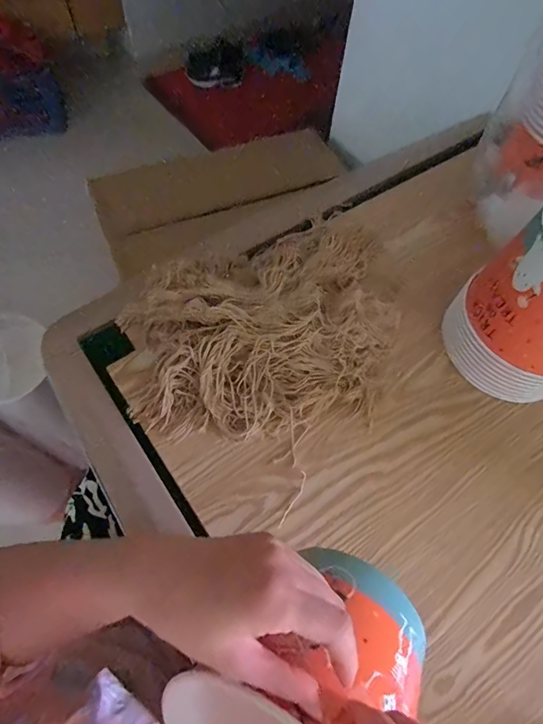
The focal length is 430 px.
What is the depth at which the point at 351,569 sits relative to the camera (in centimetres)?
32.7

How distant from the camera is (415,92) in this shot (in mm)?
1138

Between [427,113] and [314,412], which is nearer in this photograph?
[314,412]

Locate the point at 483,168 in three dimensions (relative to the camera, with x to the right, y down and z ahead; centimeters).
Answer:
(32.0, -29.2, 65.5)

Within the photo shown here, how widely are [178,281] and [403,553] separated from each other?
392 millimetres

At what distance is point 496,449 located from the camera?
1.639 ft

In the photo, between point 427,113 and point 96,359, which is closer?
point 96,359

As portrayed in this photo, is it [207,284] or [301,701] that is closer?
[301,701]

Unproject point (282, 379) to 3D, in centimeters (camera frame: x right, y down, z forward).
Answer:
(1.2, 2.0, 49.7)

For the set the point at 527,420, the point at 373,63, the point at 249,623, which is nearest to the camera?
the point at 249,623

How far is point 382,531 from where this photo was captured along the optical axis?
1.480 ft

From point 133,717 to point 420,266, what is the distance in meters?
0.61

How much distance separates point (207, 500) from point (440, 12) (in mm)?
1211

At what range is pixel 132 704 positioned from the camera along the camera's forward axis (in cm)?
39.5

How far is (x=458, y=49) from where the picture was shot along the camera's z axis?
1.05 metres

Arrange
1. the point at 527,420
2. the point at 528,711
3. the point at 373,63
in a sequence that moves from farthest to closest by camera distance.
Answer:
the point at 373,63 > the point at 527,420 > the point at 528,711

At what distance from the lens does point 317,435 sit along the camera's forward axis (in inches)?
19.42

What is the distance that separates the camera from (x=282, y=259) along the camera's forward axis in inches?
21.52

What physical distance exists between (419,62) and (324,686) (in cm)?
129.9

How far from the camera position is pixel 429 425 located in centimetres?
50.8

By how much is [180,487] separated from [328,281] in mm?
303

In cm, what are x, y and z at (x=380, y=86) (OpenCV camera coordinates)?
(28.7, -72.5, 114.3)

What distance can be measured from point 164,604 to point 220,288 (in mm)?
358
